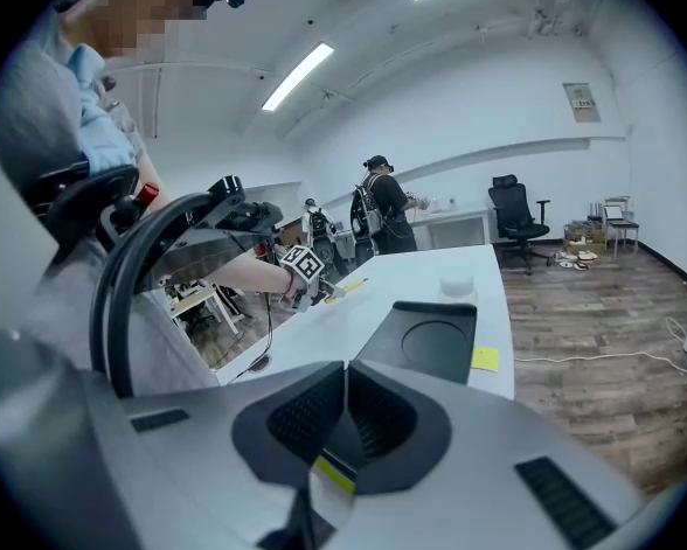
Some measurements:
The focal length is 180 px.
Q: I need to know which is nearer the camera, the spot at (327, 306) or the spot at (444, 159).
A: Between the spot at (327, 306) and the spot at (444, 159), the one closer to the camera is the spot at (327, 306).
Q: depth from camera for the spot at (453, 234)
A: The z-distance from the camera to the spot at (453, 234) is 2.53 m.
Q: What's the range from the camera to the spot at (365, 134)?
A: Along the camera's viewing axis, the spot at (365, 134) is 2.53 m out.
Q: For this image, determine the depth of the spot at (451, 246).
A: The estimated depth of the spot at (451, 246) from the camera is 2.64 m.
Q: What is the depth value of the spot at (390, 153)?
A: The distance between the lens and the spot at (390, 153) is 2.48 m.
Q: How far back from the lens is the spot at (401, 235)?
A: In this image, the depth of the spot at (401, 235) is roughly 1.47 m.
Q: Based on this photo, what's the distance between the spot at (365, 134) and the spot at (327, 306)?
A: As the crow flies, the spot at (365, 134) to the spot at (327, 306) is 3.18 m.
